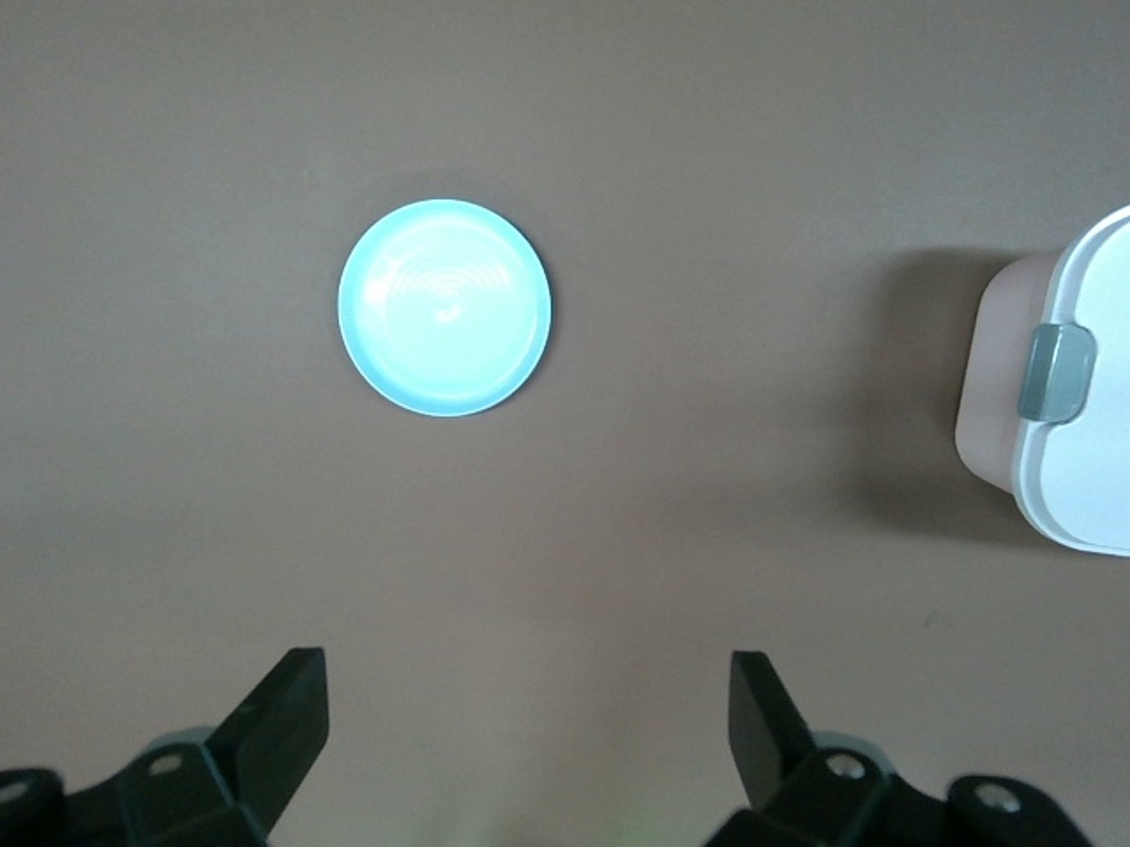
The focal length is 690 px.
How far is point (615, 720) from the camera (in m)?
0.66
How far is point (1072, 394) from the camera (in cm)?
44.9
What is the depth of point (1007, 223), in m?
0.58
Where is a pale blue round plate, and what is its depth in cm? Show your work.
Position in the image: (445, 286)
Edges: (444, 200), (444, 415)
Apparent size = 415 - 200 = 215 px
True size ≈ 18.5 cm
Distance = focal length · true size / apparent size = 690 · 18.5 / 215 = 59.4 cm
